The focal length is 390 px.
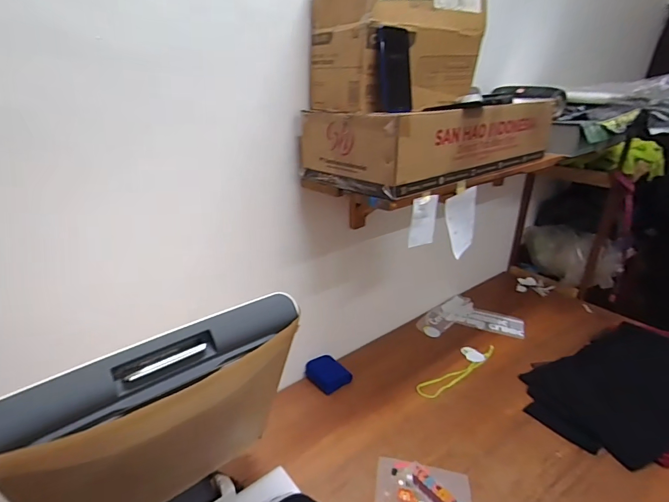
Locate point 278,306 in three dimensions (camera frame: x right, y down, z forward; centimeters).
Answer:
(-8.7, 8.5, 58.7)

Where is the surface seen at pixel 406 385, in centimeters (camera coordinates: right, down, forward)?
(21.7, 41.4, 120.4)

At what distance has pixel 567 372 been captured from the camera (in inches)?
46.96

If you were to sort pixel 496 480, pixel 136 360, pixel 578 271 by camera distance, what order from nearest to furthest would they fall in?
pixel 136 360, pixel 496 480, pixel 578 271

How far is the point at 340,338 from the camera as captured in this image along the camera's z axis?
4.263 feet

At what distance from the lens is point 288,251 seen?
3.394 ft

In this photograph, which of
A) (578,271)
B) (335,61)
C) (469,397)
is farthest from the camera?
(578,271)

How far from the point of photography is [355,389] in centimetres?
116.7

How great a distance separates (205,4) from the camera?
69.9cm

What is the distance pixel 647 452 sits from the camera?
1092 millimetres

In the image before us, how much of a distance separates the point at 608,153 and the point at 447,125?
1.100m

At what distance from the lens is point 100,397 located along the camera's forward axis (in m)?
0.441

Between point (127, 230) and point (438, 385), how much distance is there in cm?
98.4

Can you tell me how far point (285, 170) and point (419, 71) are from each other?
0.367 meters

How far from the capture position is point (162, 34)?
68.6cm

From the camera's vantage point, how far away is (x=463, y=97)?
3.001 feet

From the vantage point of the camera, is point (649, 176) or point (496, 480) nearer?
point (496, 480)

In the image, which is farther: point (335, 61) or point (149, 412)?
point (335, 61)

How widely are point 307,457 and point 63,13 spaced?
106.1 cm

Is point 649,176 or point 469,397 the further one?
point 649,176

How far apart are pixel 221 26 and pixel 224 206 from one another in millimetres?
354

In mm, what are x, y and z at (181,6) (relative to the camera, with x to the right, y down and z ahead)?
(-280, -448, 688)

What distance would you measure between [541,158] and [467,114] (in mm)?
408
